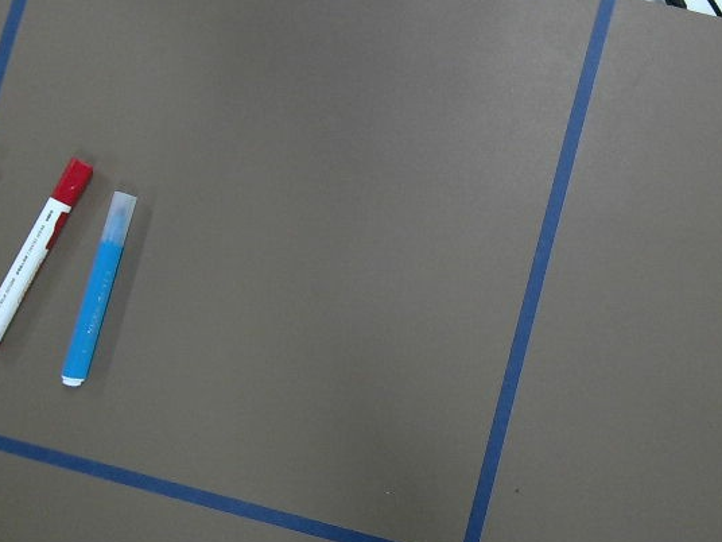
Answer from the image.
Point [55, 363] is how far from the camera? Reply in plain English. -> 42.7 cm from the camera.
Work out how far point [278, 49] is from the camera's viewpoint. Reply in plain English. -> I'd say 43.7 cm.
Check whether the distance from the camera to point [408, 228] exceeds 24 cm. -> Yes
From where this photo was taken, how far away is point [543, 282]? Reply in plain English. -> 41.5 cm or so.
Please report the distance between the lens and point [62, 158]. Reply in plain English. -> It's about 43.8 cm away.
Camera-to-point [195, 26] range? Reply in plain English. -> It's 44.1 cm away.
Give the depth of point [186, 287] relative to the camera. Reply in plain English. -> The camera is 42.7 cm from point [186, 287].
Quick check: how far is point [543, 282] from point [195, 26]? Reply in plain English. -> Roughly 29.9 cm in a straight line.
